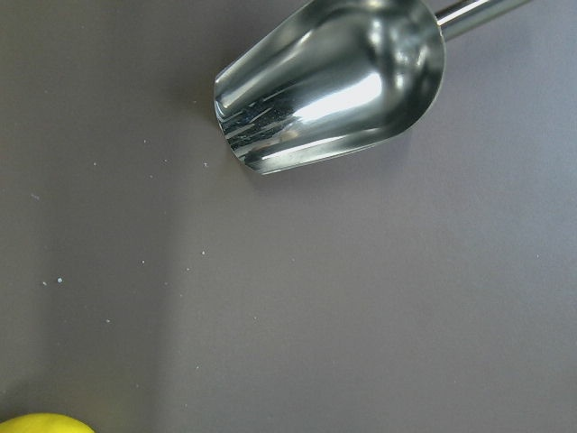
Question: Checking: how far is the point at column 26, row 278 from my camera right now?
Answer: Around 295mm.

Question: Checking: how far is the point at column 309, row 108 from my camera right now?
Answer: Around 272mm.

Question: Checking: how far is the point at column 197, row 361 from my camera right now?
Answer: Around 313mm.

Question: Checking: how far is the point at column 191, row 302 from my camera right now?
Answer: Around 307mm.

Question: Checking: how far is the point at column 160, row 246 from my camera right now?
Answer: Around 300mm.

Question: Checking: how far is the point at column 480, row 353 from my camera right now?
Answer: Around 329mm.

Question: what is distance between the point at column 71, row 244 and the point at column 197, row 361
Answer: Around 125mm.

Question: What distance is the point at column 71, row 244 from the camera at?
Answer: Around 295mm.

